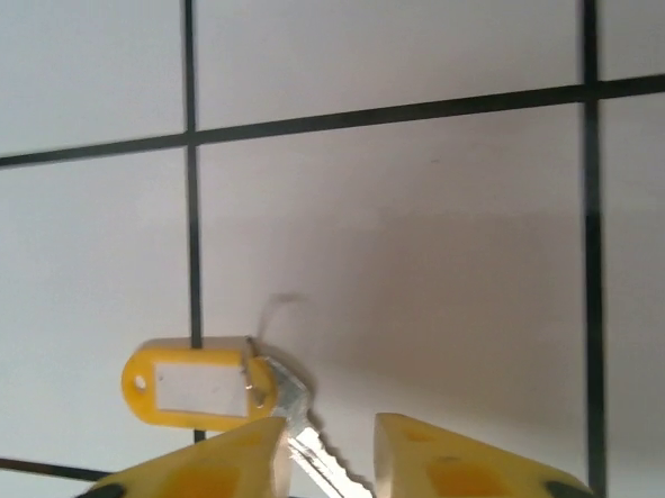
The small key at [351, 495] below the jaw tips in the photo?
Yes.

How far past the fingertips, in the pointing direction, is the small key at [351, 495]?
0.8 cm.

